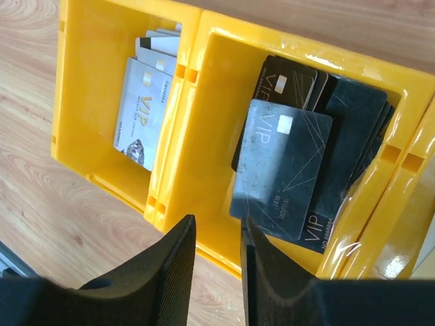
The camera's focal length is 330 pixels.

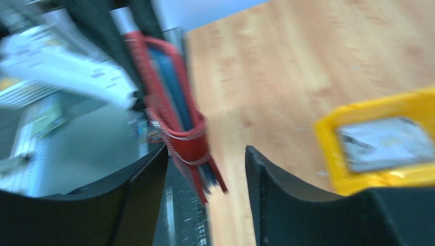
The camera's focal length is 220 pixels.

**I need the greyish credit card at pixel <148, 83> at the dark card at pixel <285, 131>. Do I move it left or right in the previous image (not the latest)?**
Right

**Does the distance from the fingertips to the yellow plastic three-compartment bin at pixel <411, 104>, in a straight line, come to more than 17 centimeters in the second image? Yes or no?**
Yes

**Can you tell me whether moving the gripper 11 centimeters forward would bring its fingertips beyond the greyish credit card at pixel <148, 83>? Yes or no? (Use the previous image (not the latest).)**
No

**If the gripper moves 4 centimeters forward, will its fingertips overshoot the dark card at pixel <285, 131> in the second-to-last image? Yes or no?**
No

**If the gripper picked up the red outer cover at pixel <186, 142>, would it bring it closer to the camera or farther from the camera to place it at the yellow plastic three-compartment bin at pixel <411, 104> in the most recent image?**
Farther

